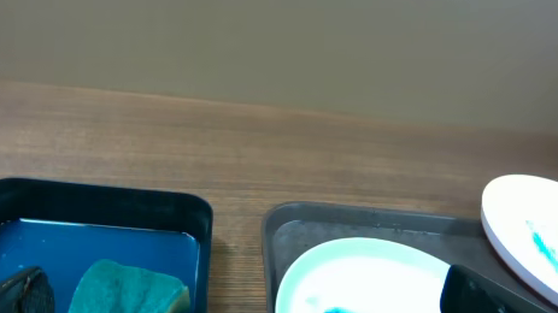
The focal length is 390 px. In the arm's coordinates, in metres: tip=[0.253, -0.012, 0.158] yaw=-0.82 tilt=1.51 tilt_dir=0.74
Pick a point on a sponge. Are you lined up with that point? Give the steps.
Sponge: pixel (128, 311)
Spot straight below the gripper: below the image
Gap right in the image: about -0.054 m
Gap up in the image: about 0.095 m
Image right, in the arm's axes = (cos(yaw), sin(yaw)) = (cos(-0.82), sin(-0.82)) = (0.682, -0.731)
Image up, in the arm's axes = (-sin(yaw), cos(yaw)) = (0.731, 0.682)
Move = gap right * image right + gap up * image up = -0.054 * (0.682, -0.731) + 0.095 * (0.731, 0.682) = (0.033, 0.104) m
Target = tip + move = (0.253, -0.012) + (0.033, 0.104) = (0.286, 0.092) m
Distance to move = sqrt(0.033^2 + 0.104^2) = 0.109 m
Lined up (within 0.02 m)? 0.109 >= 0.02, so no
